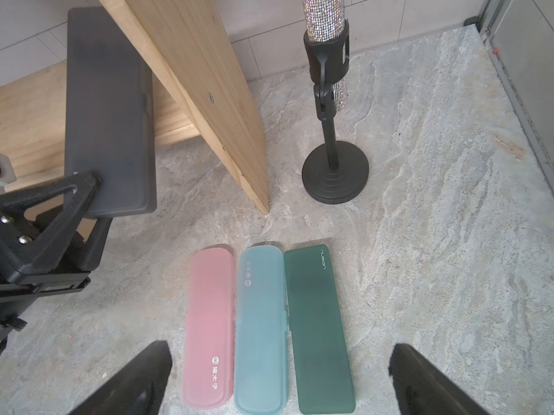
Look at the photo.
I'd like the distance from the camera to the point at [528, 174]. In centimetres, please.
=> roughly 33.0 centimetres
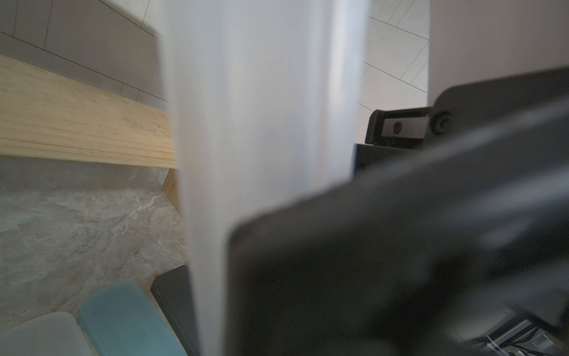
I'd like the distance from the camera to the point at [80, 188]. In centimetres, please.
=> roughly 41.9 centimetres
